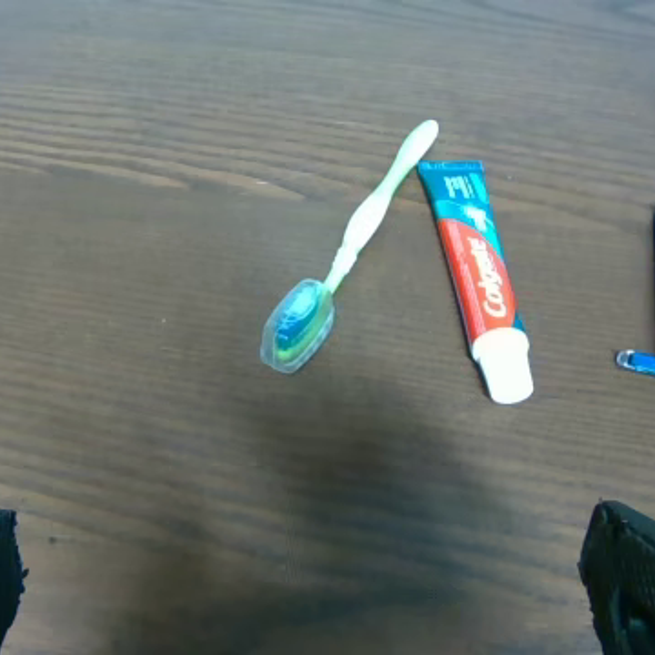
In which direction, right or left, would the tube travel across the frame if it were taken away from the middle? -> right
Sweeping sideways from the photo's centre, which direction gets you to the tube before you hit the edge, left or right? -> right
